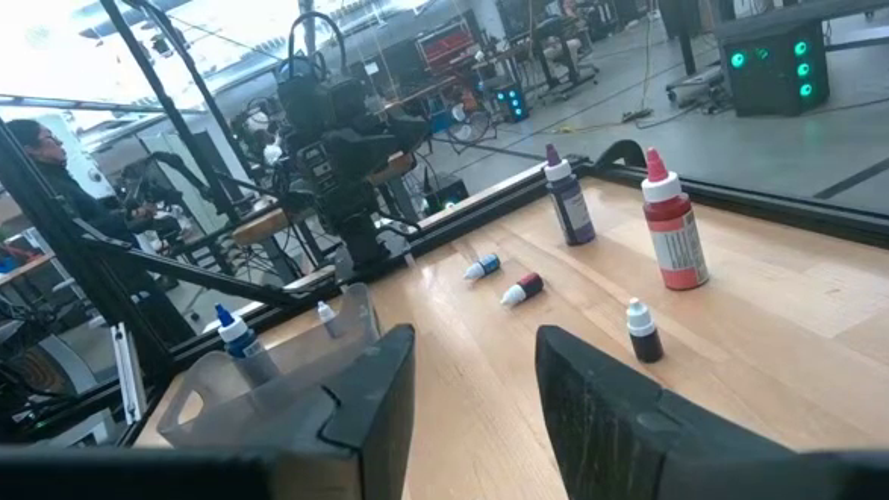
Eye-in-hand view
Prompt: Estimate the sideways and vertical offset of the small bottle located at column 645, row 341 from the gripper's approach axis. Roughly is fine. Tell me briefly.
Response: You'd move 5 inches right and 4 inches down.

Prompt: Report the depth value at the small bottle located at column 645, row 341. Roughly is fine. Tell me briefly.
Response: The depth is 13 inches.

